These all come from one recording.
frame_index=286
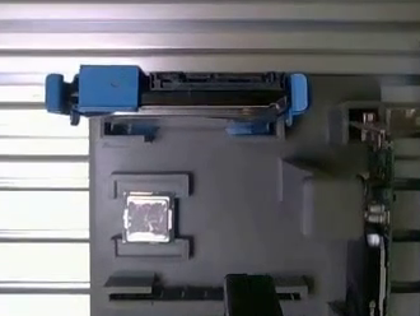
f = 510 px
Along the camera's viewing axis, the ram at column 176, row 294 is 0.368 metres out.
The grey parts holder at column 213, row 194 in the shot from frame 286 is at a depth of 0.374 metres.
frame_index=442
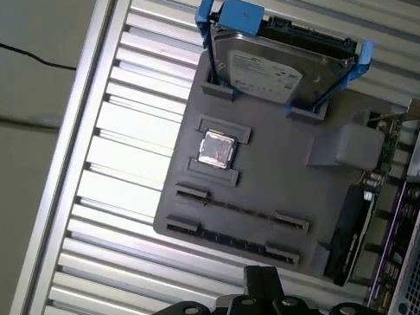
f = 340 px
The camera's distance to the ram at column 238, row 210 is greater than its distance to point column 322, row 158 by 0.065 metres.
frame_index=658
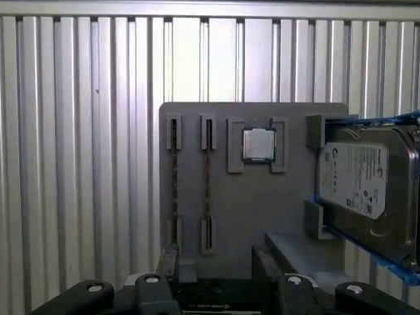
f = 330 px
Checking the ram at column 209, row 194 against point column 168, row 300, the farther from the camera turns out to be the ram at column 209, row 194.
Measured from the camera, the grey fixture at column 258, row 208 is 0.366 metres away.
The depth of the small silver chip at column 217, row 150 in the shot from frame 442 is 0.360 metres.
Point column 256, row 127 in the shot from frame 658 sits 0.354 metres from the camera.
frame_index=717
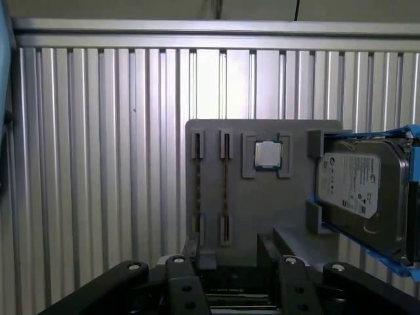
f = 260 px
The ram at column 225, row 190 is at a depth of 0.338 metres.
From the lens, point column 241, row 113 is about 0.341 metres away.
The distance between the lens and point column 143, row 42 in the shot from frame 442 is 0.388 metres.
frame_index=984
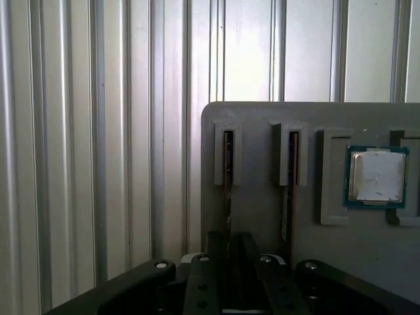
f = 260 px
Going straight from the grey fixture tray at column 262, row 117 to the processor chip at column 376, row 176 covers 0.075 metres.
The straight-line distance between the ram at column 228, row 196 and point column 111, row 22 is 0.136 metres.
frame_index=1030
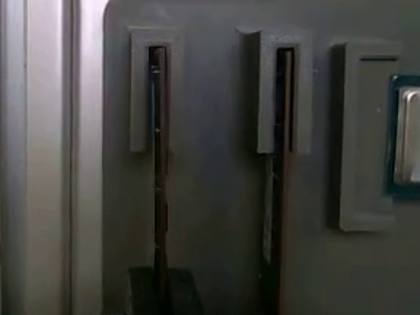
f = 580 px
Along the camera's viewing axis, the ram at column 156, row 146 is 0.174 metres out.
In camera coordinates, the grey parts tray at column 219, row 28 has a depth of 0.181 metres.
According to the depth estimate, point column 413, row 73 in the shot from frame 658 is 0.377 metres from the camera.
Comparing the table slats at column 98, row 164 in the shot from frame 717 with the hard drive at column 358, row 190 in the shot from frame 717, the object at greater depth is the table slats.
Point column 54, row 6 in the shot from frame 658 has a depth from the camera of 0.339 metres.
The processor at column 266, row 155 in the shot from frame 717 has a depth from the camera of 0.327 metres.
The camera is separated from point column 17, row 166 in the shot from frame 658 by 0.347 metres.
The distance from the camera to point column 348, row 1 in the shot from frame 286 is 0.372 metres.
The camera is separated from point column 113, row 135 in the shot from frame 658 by 0.353 metres.
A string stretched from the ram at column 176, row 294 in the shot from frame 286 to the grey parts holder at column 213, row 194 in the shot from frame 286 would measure 0.077 metres.
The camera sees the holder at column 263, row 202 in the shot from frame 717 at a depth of 0.342 metres.
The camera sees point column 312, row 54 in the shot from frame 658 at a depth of 0.367 metres.
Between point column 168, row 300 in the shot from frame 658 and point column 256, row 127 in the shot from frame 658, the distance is 0.278 metres.
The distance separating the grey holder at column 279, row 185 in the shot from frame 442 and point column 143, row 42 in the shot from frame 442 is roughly 0.217 metres.
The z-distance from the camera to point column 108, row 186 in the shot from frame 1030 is 0.186 metres.
